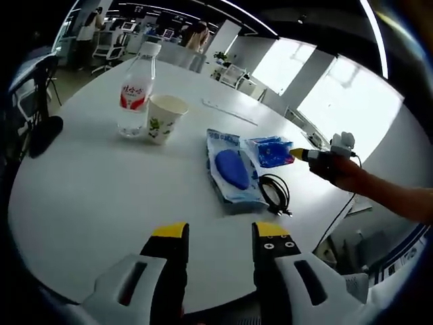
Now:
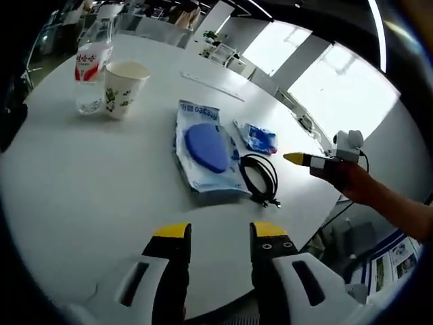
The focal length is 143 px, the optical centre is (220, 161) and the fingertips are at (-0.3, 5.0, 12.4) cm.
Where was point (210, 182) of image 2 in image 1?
[238, 196]
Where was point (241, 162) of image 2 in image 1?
[260, 180]
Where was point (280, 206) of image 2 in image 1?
[291, 216]
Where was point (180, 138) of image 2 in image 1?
[212, 162]
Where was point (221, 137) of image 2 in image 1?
[242, 160]
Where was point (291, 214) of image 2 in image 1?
[300, 222]
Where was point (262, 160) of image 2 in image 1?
[276, 179]
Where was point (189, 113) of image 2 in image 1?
[216, 140]
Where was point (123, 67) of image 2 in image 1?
[165, 101]
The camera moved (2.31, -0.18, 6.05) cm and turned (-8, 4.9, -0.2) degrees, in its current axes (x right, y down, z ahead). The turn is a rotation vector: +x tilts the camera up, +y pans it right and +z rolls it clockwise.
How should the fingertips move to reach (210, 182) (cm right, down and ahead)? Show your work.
Same point in image 1: (238, 196)
Lens distortion: small
With the camera's turn undone = (238, 196) rotated by (8, -4.9, 0.2) degrees = (225, 175)
Disparity in x = 225 - 210 = 15 px
Pixels from centre = 225 - 220 = 5 px
Depth = (focal length · move right - pixels from centre · move ahead) / disparity = (143 · 2.31 - 5 · 6.05) / 15 = (330.33 - 30.25) / 15 = 300.08 / 15 = 20.0 cm
Right of the camera = (x - centre x) · depth / focal length = (210 - 220) · 20.0 / 143 = -1.4 cm
Down from the camera = (y - centre y) · depth / focal length = (182 - 161) · 20.0 / 143 = 2.9 cm
From the fingertips = (right, down, depth) - fingertips = (-1.4, 2.9, 20.0) - (-0.3, 5.0, 12.4) = (-1.1, -2.1, 7.6) cm
Is that point where the fingertips would close? no
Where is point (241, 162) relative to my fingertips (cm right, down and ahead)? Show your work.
Same point in image 1: (260, 180)
Lens distortion: small
With the camera's turn undone = (260, 180) rotated by (8, -4.9, 0.2) degrees = (247, 160)
Disparity in x = 247 - 241 = 6 px, too small to triangulate
Estimated depth ≈ 27.0 cm
Right of the camera = (x - centre x) · depth / focal length = (241 - 220) · 27.0 / 143 = 4.0 cm
Down from the camera = (y - centre y) · depth / focal length = (162 - 161) · 27.0 / 143 = 0.2 cm
From the fingertips = (right, down, depth) - fingertips = (4.0, 0.2, 27.0) - (-0.3, 5.0, 12.4) = (4.3, -4.8, 14.6) cm
Is that point where the fingertips would close? no
